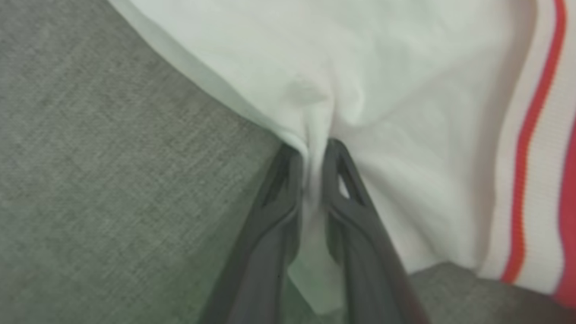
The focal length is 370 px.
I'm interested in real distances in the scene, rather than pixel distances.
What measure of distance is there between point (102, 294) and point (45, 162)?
0.031 meters

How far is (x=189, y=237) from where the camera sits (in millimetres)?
83

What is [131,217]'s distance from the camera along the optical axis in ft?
0.272

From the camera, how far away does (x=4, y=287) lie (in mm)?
84

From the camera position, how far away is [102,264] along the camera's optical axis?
0.084m

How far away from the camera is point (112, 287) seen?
0.277ft

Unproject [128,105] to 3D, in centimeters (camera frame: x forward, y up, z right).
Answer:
(8.1, 1.2, -3.5)

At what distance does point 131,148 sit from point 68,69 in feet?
0.073

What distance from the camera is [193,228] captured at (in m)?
0.083

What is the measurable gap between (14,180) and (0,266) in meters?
0.020

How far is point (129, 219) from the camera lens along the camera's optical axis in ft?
0.272

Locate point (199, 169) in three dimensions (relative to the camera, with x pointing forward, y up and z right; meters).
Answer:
(0.083, -0.001, -0.019)

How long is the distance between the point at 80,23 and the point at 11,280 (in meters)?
0.059

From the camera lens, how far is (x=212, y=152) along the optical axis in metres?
0.083

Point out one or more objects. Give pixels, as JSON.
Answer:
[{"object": "white sleeve", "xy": [344, 18]}]
